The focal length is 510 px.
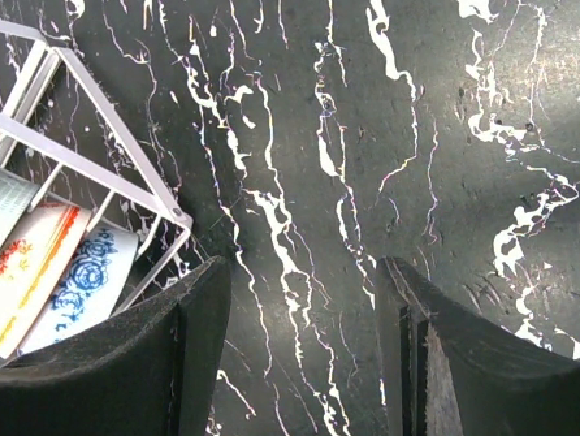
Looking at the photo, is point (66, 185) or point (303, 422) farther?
point (66, 185)

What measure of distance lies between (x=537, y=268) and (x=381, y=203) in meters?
0.099

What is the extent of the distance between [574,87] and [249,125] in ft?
0.672

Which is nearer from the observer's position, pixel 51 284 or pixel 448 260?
pixel 448 260

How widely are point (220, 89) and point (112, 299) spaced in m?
0.160

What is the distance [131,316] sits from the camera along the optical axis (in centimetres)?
9.8

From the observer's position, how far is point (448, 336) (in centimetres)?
8.3

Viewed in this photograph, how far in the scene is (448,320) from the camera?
0.091 m

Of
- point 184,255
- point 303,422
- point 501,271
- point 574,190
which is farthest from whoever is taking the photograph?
point 184,255

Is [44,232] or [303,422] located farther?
[303,422]

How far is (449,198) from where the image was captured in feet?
0.968

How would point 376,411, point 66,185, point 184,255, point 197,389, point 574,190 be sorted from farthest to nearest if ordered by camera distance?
point 66,185, point 184,255, point 376,411, point 574,190, point 197,389

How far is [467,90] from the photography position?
10.92 inches

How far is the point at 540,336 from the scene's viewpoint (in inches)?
11.16

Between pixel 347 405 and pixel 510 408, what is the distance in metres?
0.334

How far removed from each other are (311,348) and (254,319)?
50 millimetres

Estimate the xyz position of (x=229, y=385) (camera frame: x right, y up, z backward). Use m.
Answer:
(-0.048, -0.135, -0.418)

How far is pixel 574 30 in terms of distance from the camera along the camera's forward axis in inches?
9.63

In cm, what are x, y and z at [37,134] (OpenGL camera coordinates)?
(-16.6, 5.5, -34.8)

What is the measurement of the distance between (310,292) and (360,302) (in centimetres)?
3.9

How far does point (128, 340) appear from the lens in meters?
0.085

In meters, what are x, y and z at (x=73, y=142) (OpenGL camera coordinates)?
(-0.187, 0.065, -0.455)

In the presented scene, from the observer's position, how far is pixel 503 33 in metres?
0.262
